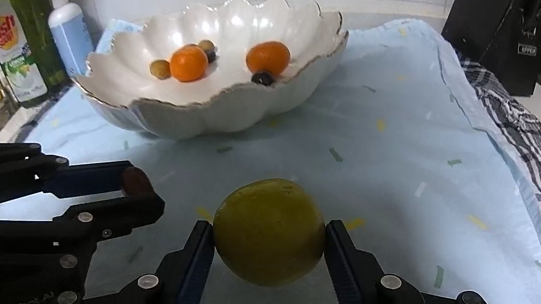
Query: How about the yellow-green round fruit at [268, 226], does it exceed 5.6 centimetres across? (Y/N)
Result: N.
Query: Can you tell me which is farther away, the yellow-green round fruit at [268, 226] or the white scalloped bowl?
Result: The white scalloped bowl.
